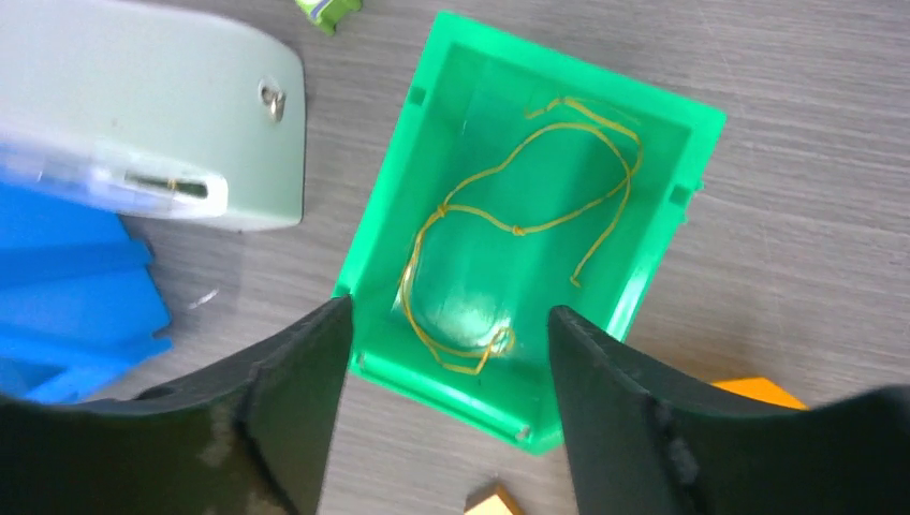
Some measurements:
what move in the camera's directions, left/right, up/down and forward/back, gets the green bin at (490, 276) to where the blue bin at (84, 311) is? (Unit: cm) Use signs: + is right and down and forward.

-21.6, 1.8, -2.7

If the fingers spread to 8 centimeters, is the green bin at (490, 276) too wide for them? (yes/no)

Yes

